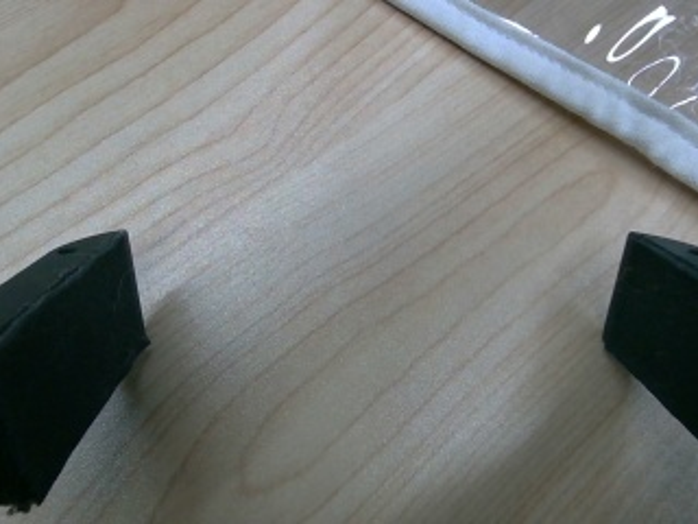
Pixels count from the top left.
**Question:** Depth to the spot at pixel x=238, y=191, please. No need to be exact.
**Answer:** Approximately 11 centimeters

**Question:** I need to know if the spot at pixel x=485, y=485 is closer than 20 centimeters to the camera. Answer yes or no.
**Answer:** Yes

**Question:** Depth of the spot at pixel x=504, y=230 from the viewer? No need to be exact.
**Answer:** Approximately 11 centimeters

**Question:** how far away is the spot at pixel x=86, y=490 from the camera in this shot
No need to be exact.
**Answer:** Approximately 8 centimeters

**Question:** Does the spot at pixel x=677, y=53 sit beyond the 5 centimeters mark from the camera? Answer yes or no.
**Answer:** Yes

